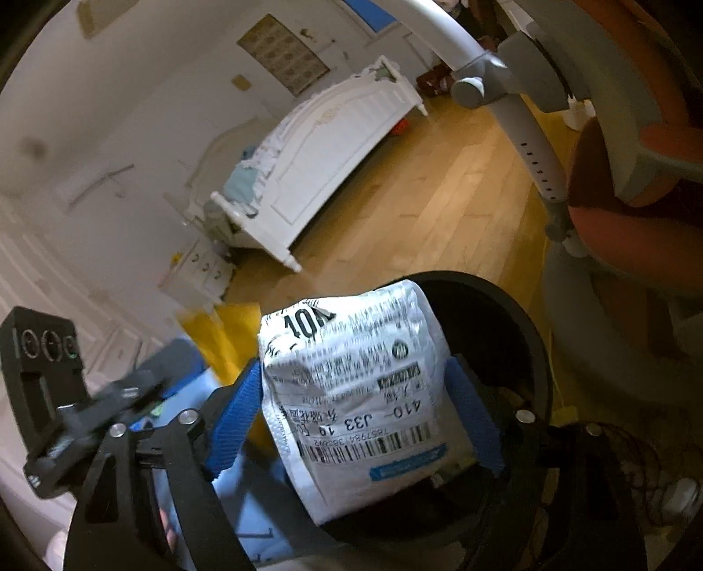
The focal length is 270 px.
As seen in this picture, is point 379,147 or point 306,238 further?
point 379,147

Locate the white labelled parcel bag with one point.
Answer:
(355,395)

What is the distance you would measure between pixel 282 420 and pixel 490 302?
0.21 metres

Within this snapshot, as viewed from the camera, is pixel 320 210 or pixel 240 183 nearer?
pixel 240 183

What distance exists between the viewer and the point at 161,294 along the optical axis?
7.912 feet

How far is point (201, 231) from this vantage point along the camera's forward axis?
3.01m

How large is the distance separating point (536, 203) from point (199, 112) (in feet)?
13.05

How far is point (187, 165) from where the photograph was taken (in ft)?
9.14

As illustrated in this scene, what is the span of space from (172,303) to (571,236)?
3.18m

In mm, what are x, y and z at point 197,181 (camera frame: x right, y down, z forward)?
(-2003, -1427, 2880)

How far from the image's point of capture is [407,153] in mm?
1775

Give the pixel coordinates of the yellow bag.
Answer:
[228,333]

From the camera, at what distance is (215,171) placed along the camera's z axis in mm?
2986

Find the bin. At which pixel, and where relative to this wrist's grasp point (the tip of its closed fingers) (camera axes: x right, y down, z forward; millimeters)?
(505, 316), offset (135, -15, 88)

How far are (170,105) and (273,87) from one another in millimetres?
1548

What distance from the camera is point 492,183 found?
1.02 metres

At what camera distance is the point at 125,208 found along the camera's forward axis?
2.24 m

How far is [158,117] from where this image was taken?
7.748ft

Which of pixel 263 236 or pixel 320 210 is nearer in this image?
pixel 263 236

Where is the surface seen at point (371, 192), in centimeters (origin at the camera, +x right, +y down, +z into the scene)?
(12.2, -66.9, 173.7)
